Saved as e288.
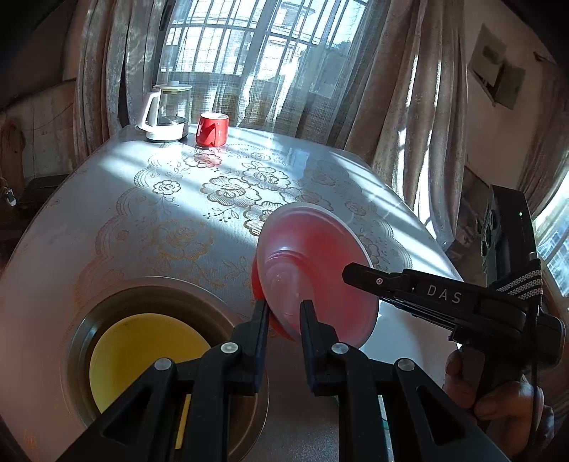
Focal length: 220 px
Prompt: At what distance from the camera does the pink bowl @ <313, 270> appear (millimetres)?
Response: 190

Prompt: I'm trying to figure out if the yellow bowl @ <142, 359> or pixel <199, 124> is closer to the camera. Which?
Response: yellow bowl @ <142, 359>

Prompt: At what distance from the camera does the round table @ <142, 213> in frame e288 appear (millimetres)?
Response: 296

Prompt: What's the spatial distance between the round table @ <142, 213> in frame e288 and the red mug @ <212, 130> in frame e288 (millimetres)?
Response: 317

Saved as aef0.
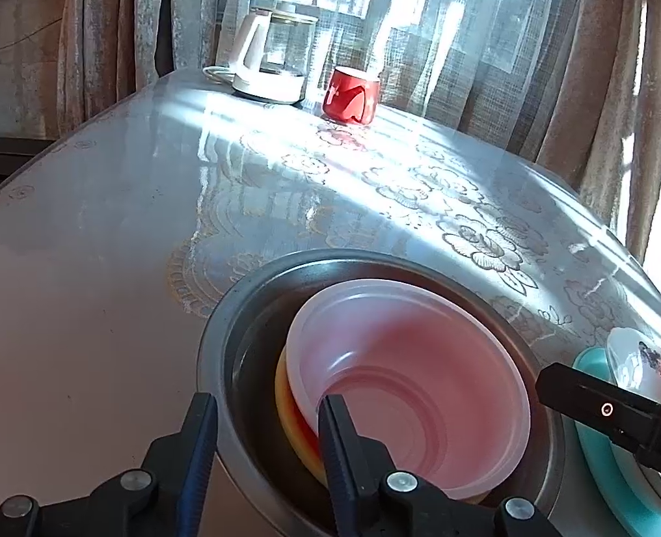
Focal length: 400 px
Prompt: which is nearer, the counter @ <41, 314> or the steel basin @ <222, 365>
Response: steel basin

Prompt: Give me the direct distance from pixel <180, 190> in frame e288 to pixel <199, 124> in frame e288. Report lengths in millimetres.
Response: 263

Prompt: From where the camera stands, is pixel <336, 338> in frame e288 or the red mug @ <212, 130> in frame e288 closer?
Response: pixel <336, 338> in frame e288

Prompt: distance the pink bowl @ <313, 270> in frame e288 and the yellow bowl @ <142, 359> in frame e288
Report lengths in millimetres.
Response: 172

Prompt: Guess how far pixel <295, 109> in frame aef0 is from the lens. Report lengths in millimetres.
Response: 649

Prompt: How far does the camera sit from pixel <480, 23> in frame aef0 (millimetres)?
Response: 974

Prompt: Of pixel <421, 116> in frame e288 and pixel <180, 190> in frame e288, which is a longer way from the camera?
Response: pixel <421, 116> in frame e288

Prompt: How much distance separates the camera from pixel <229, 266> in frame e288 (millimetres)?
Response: 276

